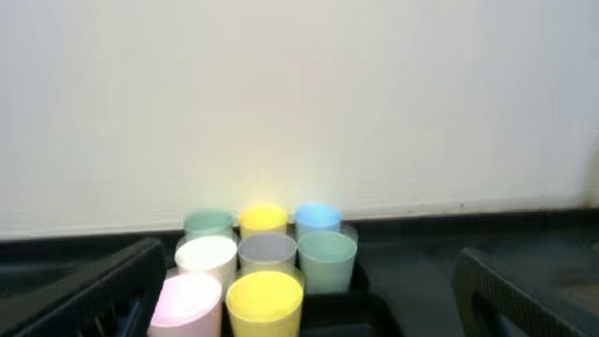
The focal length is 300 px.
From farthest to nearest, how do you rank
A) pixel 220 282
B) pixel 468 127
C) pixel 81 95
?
pixel 468 127 > pixel 81 95 > pixel 220 282

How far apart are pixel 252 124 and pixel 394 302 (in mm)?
335

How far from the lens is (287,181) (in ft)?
1.700

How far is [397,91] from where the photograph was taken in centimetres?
50.8

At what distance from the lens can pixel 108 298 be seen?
72mm

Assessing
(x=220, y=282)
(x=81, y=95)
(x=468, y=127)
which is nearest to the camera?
(x=220, y=282)

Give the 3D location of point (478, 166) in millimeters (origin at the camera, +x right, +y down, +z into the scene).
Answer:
(347, -6, 563)

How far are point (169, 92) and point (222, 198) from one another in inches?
7.47

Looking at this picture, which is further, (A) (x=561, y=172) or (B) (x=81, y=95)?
(A) (x=561, y=172)

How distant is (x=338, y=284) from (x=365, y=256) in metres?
0.164

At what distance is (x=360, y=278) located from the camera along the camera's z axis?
408 mm

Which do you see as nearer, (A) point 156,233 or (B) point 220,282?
(B) point 220,282

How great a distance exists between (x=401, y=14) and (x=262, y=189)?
1.185ft

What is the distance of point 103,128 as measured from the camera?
1.551 ft

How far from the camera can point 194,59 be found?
461 millimetres

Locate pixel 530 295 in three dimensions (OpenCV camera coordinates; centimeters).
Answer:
(5.3, 2.8, 6.8)

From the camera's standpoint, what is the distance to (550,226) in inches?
23.35

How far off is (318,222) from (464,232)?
0.297 metres

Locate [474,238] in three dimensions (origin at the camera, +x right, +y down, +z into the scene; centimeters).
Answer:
(34.3, 13.0, 57.0)

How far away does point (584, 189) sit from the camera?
60.7cm

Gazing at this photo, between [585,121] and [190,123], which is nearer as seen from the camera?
[190,123]

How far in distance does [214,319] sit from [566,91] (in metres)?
0.698

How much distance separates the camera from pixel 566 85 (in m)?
0.549
